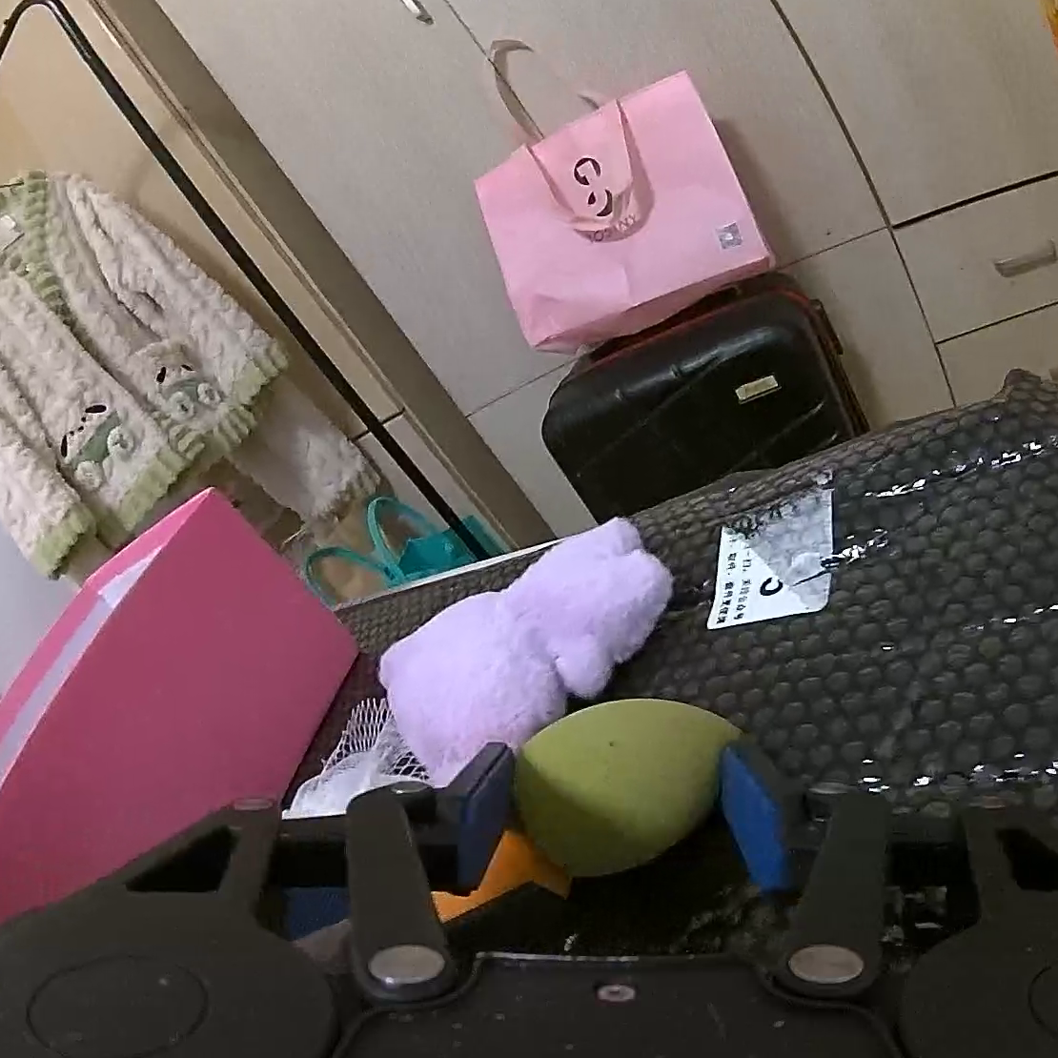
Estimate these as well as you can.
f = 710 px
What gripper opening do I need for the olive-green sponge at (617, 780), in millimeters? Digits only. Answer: 44
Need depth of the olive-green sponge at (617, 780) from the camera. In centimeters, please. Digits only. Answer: 13.9
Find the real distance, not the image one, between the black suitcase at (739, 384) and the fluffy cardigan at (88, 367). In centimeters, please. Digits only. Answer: 96.0
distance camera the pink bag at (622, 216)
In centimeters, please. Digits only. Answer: 73.5
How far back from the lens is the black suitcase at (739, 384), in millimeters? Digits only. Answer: 756
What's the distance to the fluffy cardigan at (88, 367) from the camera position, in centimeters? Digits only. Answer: 83.1
